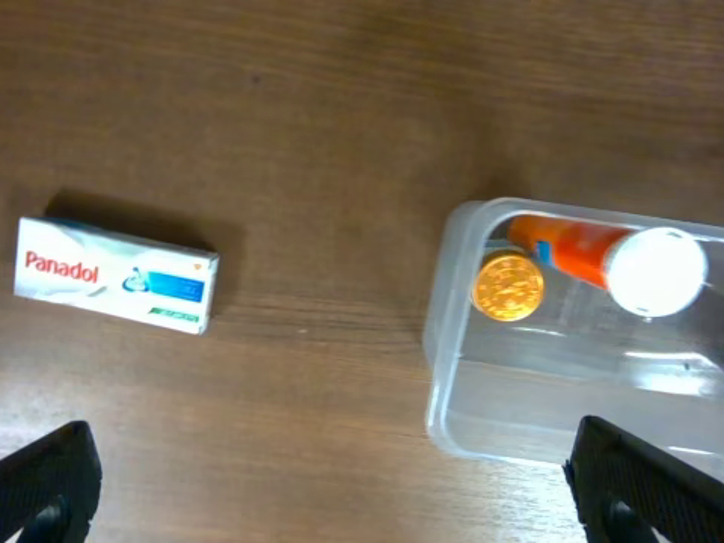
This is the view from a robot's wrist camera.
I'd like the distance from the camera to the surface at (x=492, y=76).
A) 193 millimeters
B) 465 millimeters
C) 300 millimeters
C
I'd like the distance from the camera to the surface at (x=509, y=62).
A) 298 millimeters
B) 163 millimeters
A
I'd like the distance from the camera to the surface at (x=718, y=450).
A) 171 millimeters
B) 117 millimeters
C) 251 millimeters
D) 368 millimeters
D
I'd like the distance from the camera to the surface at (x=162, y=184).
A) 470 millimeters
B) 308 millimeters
B
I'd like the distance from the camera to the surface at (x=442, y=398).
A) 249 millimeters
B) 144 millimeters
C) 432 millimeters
A
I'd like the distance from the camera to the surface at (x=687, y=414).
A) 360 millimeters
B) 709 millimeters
A
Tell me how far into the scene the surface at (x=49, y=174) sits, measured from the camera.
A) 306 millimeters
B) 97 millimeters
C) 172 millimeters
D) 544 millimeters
A
